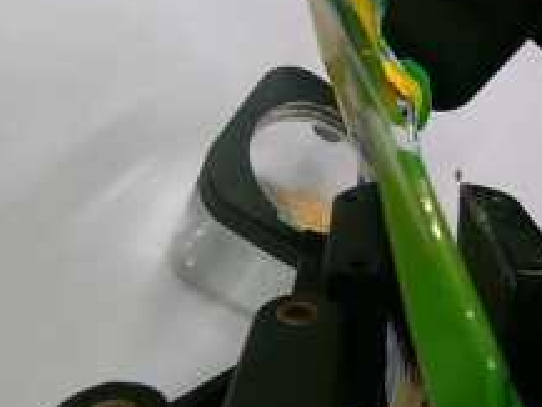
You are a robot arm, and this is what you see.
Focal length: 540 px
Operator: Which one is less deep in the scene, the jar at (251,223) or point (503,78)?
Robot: jar at (251,223)
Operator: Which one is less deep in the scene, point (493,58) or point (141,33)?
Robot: point (493,58)
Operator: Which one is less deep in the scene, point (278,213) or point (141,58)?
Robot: point (278,213)
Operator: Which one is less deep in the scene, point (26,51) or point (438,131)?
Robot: point (26,51)
